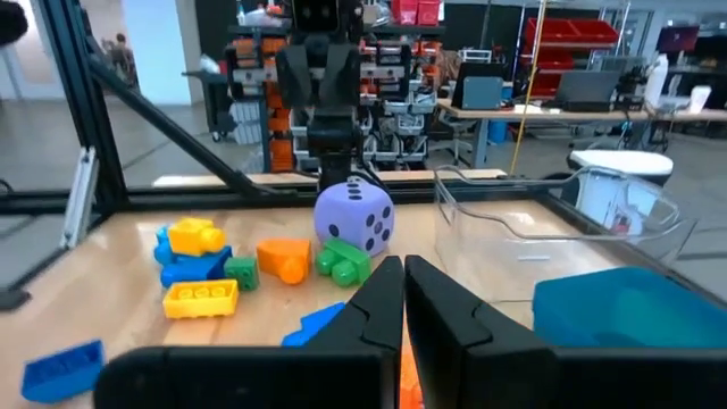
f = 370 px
1. Is the green brick at (241, 266) more likely than the purple die at (354, 206) to fit entirely within the robot hand?
yes
2. Someone told to hand over the right one of the green brick at (241, 266) and the purple die at (354, 206), as seen in this photo, gives the green brick at (241, 266). Was that wrong?
yes
3. Would it be a mistake to say the purple die at (354, 206) is bigger than the green brick at (241, 266)?
no
4. Suppose a tracker confused the two and placed the green brick at (241, 266) at the purple die at (354, 206)'s location. In the image, is its error toward the left or right?
right
